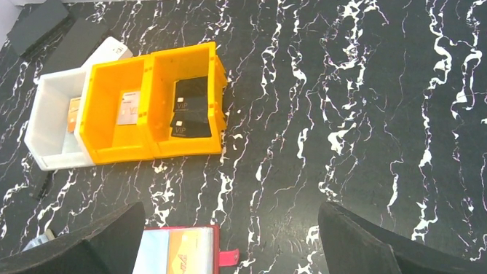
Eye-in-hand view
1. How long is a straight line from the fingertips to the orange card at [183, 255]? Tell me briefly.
35.5 centimeters, roughly.
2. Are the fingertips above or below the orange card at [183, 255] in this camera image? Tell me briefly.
The fingertips appear above the orange card at [183, 255] in the camera image.
